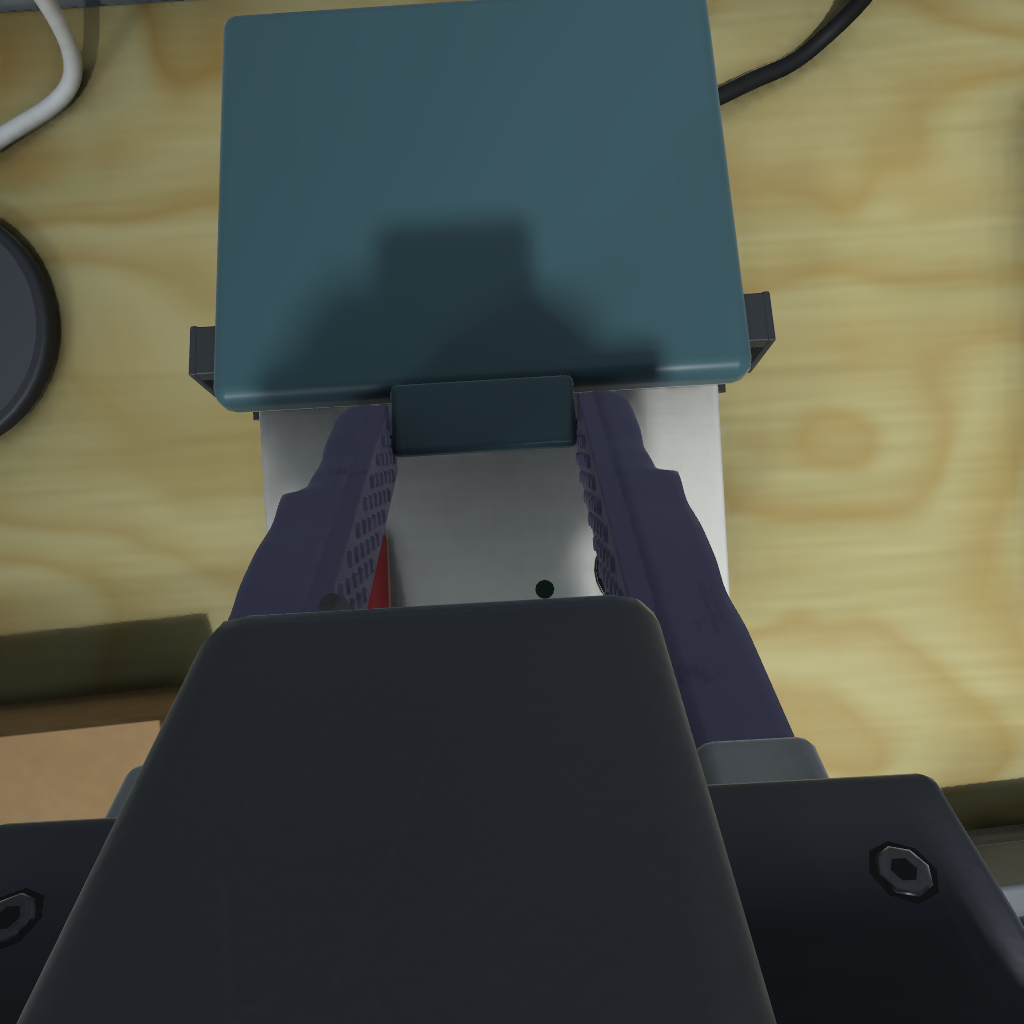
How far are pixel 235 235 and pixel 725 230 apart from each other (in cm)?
11.1

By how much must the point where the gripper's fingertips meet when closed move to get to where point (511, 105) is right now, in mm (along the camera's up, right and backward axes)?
(78, 6, -8)

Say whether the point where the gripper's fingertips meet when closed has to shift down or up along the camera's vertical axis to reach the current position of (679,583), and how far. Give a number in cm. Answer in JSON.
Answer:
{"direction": "down", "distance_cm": 2.8}

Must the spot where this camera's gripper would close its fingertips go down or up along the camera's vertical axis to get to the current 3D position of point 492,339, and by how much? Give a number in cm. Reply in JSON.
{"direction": "up", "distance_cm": 2.0}

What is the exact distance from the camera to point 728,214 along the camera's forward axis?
16.9cm

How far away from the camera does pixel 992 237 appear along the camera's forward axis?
0.279 m

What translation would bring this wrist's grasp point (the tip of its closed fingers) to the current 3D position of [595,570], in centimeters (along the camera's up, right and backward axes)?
(-3.3, 2.8, -2.5)

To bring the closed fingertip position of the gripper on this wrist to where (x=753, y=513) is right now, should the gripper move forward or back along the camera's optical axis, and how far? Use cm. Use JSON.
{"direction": "forward", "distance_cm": 11.3}

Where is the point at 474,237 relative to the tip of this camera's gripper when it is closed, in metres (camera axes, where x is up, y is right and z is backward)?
(0.044, -0.002, -0.001)

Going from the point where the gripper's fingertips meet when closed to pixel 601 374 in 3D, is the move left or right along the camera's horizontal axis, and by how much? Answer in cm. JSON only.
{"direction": "right", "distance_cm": 2.6}

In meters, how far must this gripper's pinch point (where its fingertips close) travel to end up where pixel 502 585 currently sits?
0.045

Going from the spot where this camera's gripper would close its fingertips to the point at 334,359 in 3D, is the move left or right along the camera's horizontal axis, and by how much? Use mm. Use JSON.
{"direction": "left", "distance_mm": 33}

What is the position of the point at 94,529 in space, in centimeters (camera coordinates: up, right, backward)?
(-0.7, -15.9, -28.4)

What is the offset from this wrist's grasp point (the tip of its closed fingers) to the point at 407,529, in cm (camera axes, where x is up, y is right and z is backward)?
(-2.2, -2.1, -2.6)

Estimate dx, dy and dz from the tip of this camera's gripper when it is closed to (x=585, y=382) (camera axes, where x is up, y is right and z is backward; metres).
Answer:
(0.011, 0.022, 0.004)

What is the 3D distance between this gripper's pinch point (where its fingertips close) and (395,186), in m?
0.061

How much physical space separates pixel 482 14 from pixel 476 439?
10.7 centimetres

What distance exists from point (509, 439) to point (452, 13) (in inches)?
4.27

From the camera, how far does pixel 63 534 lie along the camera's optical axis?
284mm

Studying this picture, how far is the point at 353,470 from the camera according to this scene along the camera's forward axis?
0.451 ft
